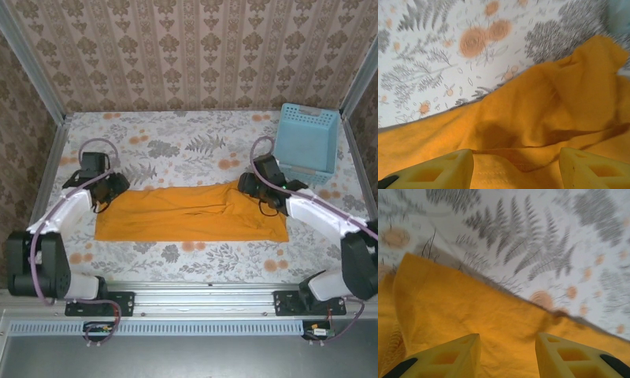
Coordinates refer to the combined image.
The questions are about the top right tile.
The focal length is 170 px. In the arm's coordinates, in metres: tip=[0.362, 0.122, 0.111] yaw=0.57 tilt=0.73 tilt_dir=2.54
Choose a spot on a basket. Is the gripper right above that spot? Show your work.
Basket: pixel (626, 13)
Where the gripper would land: (538, 146)
Error right in the picture ~ 0.082 m
Error up in the picture ~ 0.107 m
Picture right, in the arm's axes = (cos(yaw), sin(yaw)) = (cos(0.57), sin(0.57)) = (0.842, 0.540)
Picture up, in the arm's axes = (-sin(yaw), cos(yaw)) = (-0.540, 0.842)
Move = error right * picture right + error up * picture up = 0.082 * (0.842, 0.540) + 0.107 * (-0.540, 0.842) = (0.011, 0.134) m
New position = tip + move = (0.362, 0.122) + (0.011, 0.134) = (0.373, 0.256) m
Distance to move = sqrt(0.011**2 + 0.134**2) = 0.134 m
Lined up (within 0.02 m)? 0.134 >= 0.02, so no
